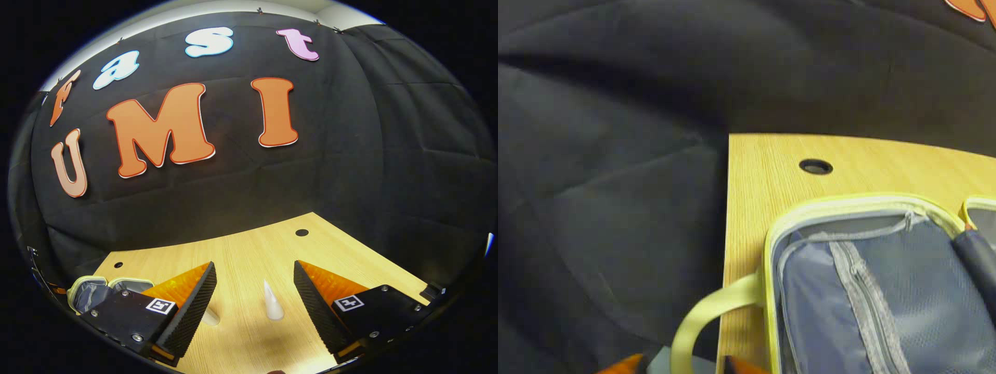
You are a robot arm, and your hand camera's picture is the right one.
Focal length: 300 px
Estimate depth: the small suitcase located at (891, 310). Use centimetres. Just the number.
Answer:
18
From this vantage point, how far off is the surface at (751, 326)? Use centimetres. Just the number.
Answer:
18
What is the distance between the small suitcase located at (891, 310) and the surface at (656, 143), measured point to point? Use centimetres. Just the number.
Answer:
45
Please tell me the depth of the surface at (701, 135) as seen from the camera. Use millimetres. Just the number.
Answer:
515
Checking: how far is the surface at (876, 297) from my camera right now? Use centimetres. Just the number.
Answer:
19
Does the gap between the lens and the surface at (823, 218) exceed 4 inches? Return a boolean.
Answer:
True
